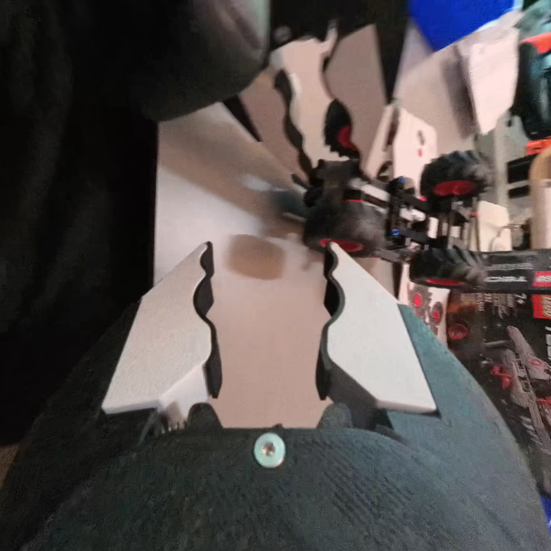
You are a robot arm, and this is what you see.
Range to the surface at (457, 223)? In centimetres, please. Reply in plain English.
It's roughly 24.8 cm from the lens.

How far does the camera sit from the surface at (156, 103)? In centimetres, please. Reply in plain English.
6.0 cm from the camera.

Figure out whether the surface at (352, 179) or the surface at (376, 178) is nearer the camera. Reply in plain English.
The surface at (352, 179) is nearer the lens.

Does the camera see the surface at (62, 475) at a greater distance than the surface at (9, 82)? Yes or no?
No

